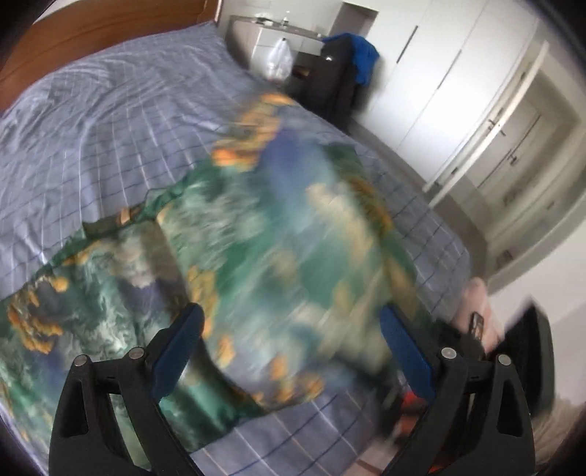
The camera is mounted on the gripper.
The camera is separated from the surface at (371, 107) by 1.92 m.
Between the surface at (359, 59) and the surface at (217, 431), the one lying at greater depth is the surface at (359, 59).
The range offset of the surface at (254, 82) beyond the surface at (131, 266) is 0.53 m.
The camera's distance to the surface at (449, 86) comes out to 1.25 m.
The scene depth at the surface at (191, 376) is 0.18 m.
